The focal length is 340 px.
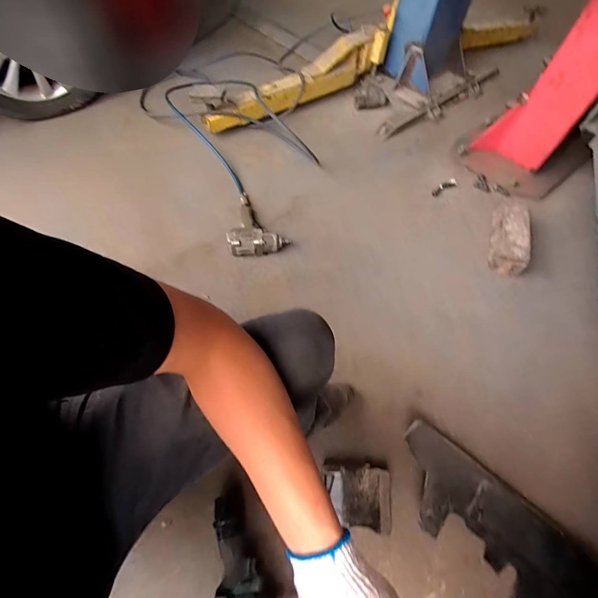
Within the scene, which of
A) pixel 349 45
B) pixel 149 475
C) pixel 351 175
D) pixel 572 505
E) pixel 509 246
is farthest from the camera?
pixel 349 45

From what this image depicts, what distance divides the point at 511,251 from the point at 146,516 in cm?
108.2

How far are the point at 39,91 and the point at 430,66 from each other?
63.61 inches

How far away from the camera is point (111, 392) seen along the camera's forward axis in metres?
0.406

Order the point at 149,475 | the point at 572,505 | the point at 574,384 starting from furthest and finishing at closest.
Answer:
the point at 574,384
the point at 572,505
the point at 149,475

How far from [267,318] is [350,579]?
10.21 inches

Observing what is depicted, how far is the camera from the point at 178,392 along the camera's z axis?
1.271 ft

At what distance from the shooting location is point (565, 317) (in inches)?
40.88

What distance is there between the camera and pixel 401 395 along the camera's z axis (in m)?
0.869

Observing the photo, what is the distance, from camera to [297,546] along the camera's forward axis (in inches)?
12.28

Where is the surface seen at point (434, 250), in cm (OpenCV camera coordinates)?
(42.9, -15.5, 110.3)

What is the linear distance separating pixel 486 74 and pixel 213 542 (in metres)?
2.152

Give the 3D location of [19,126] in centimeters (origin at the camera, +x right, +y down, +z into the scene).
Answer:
(-116.2, -71.6, 136.6)

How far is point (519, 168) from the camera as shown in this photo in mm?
1282

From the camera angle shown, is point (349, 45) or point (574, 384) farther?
point (349, 45)

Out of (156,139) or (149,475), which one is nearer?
(149,475)

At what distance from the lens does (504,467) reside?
0.795 meters

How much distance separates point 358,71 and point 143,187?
105.5 cm

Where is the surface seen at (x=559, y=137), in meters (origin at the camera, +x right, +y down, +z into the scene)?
(0.894, -0.558, 1.196)

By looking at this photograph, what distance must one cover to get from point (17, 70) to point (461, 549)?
1.971m

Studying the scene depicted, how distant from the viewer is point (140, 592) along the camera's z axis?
65.4 centimetres

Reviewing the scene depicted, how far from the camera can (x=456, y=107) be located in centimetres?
150.1
